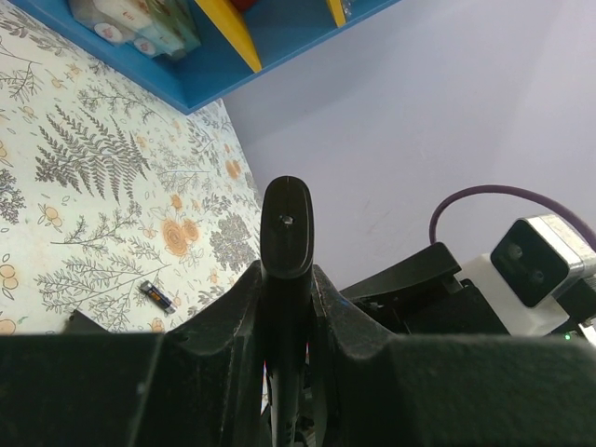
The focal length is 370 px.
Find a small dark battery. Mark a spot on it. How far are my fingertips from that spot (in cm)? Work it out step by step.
Where the fingertips would meet: pixel (287, 271), depth ~ 14.9 cm
Small dark battery: pixel (145, 288), depth ~ 33.3 cm
Forward = object depth - fingertip depth = 33.3 - 14.9 = 18.4 cm
Right of the fingertips ~ -13.1 cm
Down from the fingertips ~ 3.8 cm
Total distance = sqrt(forward**2 + right**2 + down**2) = sqrt(18.4**2 + (-13.1)**2 + 3.8**2) = 22.9 cm
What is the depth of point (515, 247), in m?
0.212
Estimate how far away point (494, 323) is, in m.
0.203
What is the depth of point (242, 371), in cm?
6.2
